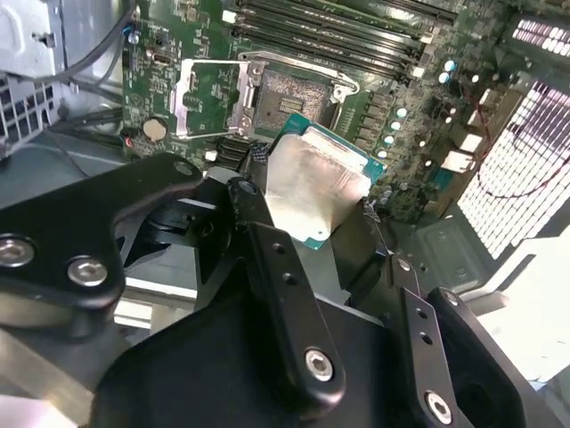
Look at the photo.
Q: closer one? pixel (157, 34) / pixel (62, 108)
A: Going with pixel (157, 34).
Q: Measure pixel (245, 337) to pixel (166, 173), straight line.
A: It's about 0.052 m.
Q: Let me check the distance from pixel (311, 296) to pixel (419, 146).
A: ~0.284 m
